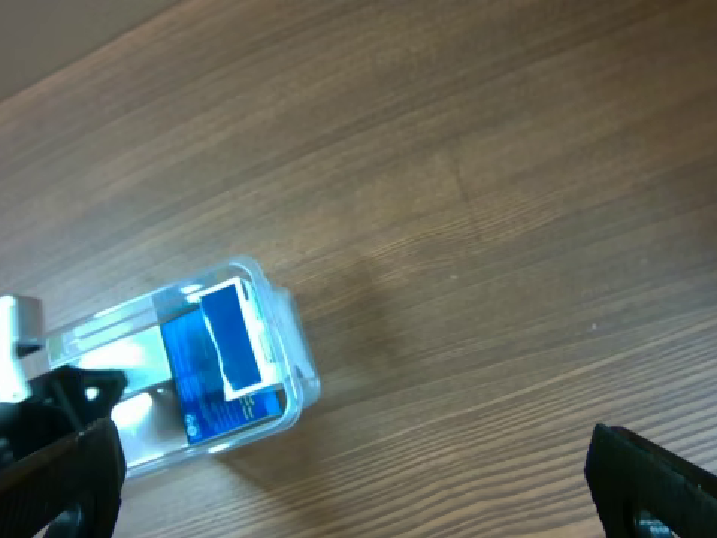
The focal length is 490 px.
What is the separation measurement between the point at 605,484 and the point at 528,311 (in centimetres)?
33.0

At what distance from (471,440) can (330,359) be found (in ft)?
0.452

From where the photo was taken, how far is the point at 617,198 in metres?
0.403

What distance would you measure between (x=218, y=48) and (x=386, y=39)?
0.181 metres

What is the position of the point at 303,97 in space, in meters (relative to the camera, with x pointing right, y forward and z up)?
(-0.054, 0.484, 0.171)

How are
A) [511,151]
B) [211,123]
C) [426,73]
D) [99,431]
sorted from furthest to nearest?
[211,123] → [426,73] → [511,151] → [99,431]

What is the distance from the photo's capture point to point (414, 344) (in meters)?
0.421

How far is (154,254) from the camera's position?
1.620 feet

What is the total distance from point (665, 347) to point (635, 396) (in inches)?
1.80

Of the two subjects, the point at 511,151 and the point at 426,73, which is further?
the point at 426,73

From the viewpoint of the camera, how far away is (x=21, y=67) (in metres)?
0.543

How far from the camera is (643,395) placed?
1.231 feet

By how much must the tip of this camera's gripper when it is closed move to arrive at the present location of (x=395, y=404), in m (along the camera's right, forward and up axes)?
(0.030, 0.322, -0.082)

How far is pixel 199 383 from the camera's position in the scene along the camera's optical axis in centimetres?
41.6

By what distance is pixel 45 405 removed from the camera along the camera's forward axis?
0.334m

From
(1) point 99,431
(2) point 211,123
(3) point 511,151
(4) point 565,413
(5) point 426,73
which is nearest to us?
(1) point 99,431

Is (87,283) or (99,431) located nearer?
(99,431)

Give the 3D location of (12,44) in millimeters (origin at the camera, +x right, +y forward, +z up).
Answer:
(-367, 515, 239)

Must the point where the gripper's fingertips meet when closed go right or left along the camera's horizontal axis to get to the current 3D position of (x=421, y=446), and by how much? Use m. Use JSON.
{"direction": "right", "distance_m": 0.052}

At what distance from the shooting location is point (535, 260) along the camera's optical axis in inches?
16.13

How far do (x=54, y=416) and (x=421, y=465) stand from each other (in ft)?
0.914

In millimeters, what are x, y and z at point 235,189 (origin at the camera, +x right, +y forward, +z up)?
(-122, 485, 80)

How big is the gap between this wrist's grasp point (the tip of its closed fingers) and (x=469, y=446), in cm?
33.6

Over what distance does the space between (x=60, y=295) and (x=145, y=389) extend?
0.509 feet

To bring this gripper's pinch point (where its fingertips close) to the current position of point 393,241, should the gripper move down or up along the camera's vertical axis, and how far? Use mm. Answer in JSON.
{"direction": "up", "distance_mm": 60}

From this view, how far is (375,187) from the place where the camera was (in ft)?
1.483

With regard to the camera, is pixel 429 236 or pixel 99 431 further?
pixel 429 236
